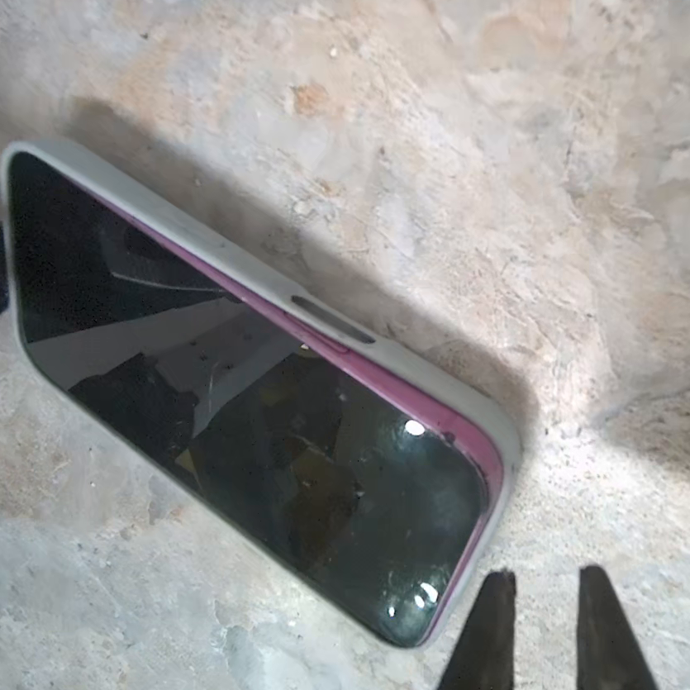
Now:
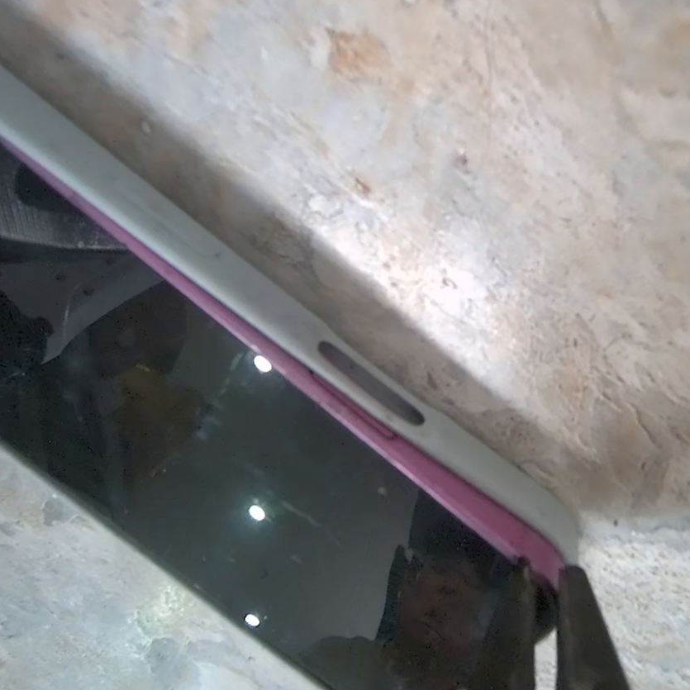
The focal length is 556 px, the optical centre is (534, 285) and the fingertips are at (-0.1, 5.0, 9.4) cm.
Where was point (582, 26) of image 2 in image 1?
[434, 41]
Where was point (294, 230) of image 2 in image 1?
[288, 231]
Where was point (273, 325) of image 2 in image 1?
[260, 286]
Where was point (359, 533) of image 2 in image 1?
[343, 447]
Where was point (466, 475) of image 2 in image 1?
[404, 376]
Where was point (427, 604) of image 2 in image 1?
[414, 518]
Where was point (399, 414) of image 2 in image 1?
[353, 336]
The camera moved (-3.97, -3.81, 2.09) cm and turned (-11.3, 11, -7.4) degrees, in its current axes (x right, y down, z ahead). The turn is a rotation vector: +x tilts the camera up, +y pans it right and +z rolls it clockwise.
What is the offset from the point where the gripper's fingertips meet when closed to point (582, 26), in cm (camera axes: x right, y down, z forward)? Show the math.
In image 1: (434, 41)
Lens distortion: small
Corrected for the turn = (434, 41) rotated by (11.3, -11, 7.4) degrees = (345, -144)
Shift in x = 345 − 582 = -237 px
Pixels from centre = 345 − 534 = -189 px
Depth = (focal length × move right − pixels from centre × move ahead) ÷ shift = (556 × (-3.97) − (-189) × 2.09) ÷ (-237) = (-2207.32 − (-395.01)) ÷ (-237) = -1812.31 ÷ (-237) = 7.6 cm
Right of the camera ≈ 0.7 cm
Down from the camera ≈ -3.4 cm
From the fingertips = (right, down, depth) − fingertips = (0.7, -3.4, 7.6) − (-0.1, 5.0, 9.4) = (0.8, -8.4, -1.8) cm
Would closing now pinch that exact spot? no
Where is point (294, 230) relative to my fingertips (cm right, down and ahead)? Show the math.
In image 1: (288, 231)
Lens distortion: small
Corrected for the turn = (288, 231) rotated by (11.3, -11, 7.4) degrees = (149, 58)
Shift in y = 58 − 230 = -172 px
Pixels from centre = 58 − 285 = -227 px
Depth = (focal length × move down − pixels from centre × move ahead) ÷ shift = (556 × (-3.81) − (-227) × 2.09) ÷ (-172) = (-2118.36 − (-474.43)) ÷ (-172) = -1643.93 ÷ (-172) = 9.6 cm
Right of the camera = (x − centre x) × depth ÷ focal length = (294 − 534) × 9.6 ÷ 556 = -4.1 cm
Down from the camera = (y − centre y) × depth ÷ focal length = (230 − 285) × 9.6 ÷ 556 = -0.9 cm
From the fingertips = (right, down, depth) − fingertips = (-4.1, -0.9, 9.6) − (-0.1, 5.0, 9.4) = (-4.0, -5.9, 0.2) cm
Would closing now pinch that exact spot? no
